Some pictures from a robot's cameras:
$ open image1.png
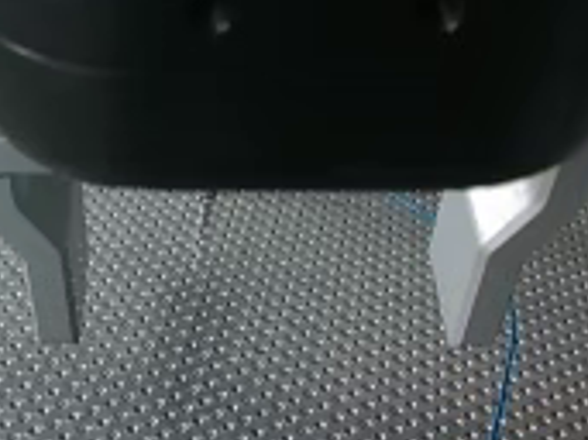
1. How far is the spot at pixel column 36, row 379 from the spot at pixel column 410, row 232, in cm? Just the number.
38.3
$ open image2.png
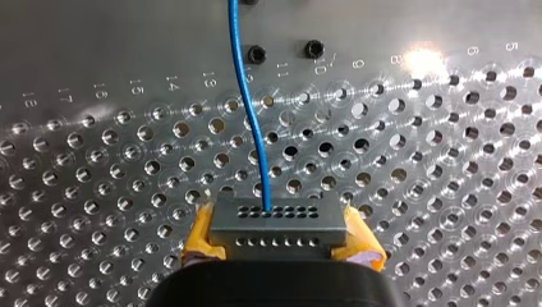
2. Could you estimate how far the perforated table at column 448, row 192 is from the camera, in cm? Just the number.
22.4
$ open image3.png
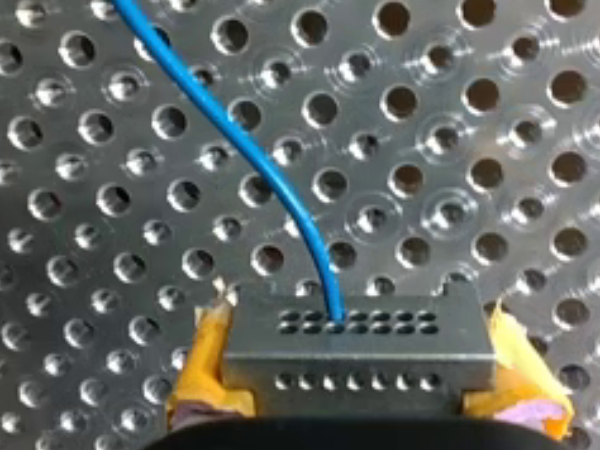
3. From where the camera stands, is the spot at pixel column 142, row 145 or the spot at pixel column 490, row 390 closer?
spot at pixel column 490, row 390
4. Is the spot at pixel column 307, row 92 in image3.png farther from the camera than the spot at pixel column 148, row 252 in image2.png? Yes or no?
no
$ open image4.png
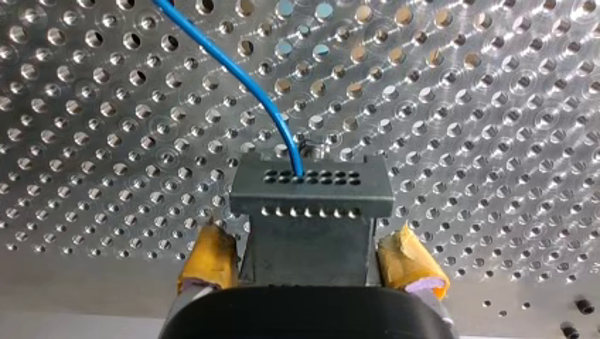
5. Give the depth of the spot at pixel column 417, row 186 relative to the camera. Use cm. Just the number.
26.9
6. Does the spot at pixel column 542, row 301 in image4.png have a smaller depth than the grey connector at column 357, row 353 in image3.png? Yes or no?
no
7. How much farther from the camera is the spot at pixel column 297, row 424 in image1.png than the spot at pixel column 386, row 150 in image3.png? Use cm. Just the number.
50.0
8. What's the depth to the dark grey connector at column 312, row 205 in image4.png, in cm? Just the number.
13.4
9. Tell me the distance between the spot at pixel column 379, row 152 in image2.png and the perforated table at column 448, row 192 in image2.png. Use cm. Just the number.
4.7
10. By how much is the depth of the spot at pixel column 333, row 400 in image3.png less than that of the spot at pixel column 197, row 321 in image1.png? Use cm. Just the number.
66.2
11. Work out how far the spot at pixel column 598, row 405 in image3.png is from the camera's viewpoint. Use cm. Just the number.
20.8
